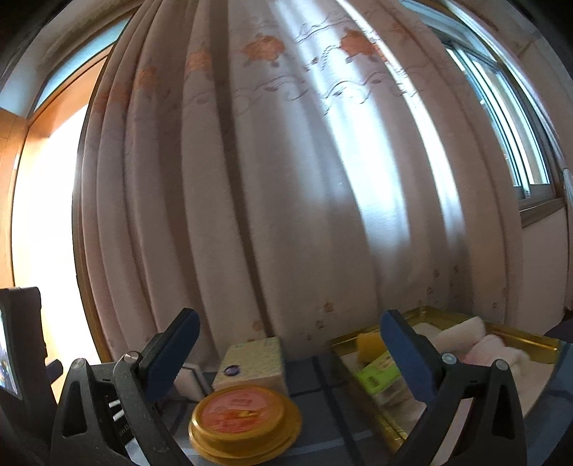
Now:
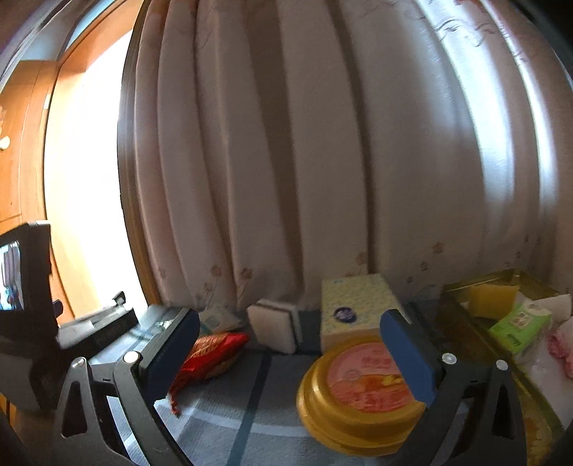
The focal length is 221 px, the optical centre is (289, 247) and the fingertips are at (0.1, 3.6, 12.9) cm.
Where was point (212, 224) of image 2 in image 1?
[142, 303]
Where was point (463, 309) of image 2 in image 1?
[340, 360]
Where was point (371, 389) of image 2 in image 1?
[229, 418]
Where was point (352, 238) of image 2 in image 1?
[244, 310]
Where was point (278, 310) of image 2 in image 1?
[184, 369]
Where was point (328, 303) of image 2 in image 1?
[224, 363]
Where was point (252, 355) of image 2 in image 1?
[175, 404]
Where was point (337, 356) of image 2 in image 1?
[215, 398]
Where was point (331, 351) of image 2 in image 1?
[212, 395]
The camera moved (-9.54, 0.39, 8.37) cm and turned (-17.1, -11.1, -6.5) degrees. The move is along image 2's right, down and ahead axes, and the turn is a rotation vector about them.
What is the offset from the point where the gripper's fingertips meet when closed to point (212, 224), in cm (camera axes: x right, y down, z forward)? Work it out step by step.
Match in image 1: (142, 303)
Lens distortion: too large to triangulate
Depth ≈ 30.8 cm
Right of the camera ≈ -11.2 cm
Down from the camera ≈ -3.4 cm
Offset = (right, down, depth) - fingertips = (-11.2, -3.4, 30.8) - (0.1, 3.6, 12.9) = (-11.3, -7.0, 17.9) cm
Is that point where the fingertips would close? no
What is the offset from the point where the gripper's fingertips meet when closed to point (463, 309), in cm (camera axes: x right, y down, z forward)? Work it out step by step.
Match in image 1: (340, 360)
Lens distortion: too large to triangulate
Depth ≈ 18.5 cm
Right of the camera ≈ 19.9 cm
Down from the camera ≈ 7.0 cm
Offset = (right, down, depth) - fingertips = (19.9, 7.0, 18.5) - (0.1, 3.6, 12.9) = (19.8, 3.4, 5.6) cm
Is that point where the fingertips would close? no
